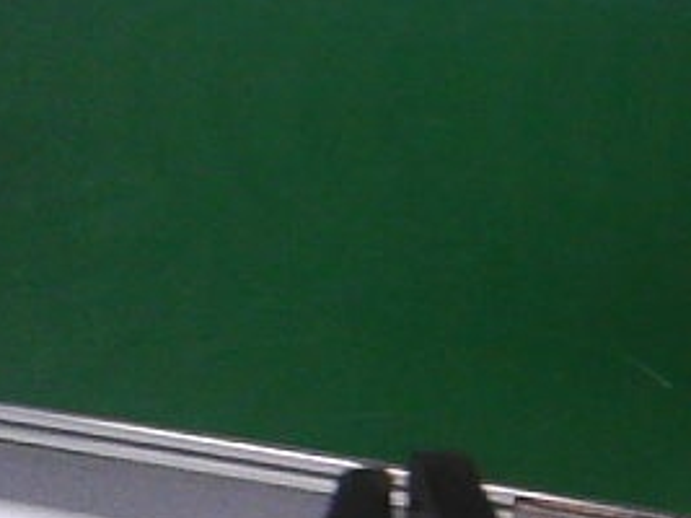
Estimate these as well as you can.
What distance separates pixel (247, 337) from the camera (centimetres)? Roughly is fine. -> 30
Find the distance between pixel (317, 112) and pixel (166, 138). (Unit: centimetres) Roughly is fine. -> 4
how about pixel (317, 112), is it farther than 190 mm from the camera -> yep
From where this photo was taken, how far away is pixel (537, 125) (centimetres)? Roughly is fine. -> 32
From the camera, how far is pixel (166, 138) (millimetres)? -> 335
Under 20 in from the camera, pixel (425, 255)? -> yep
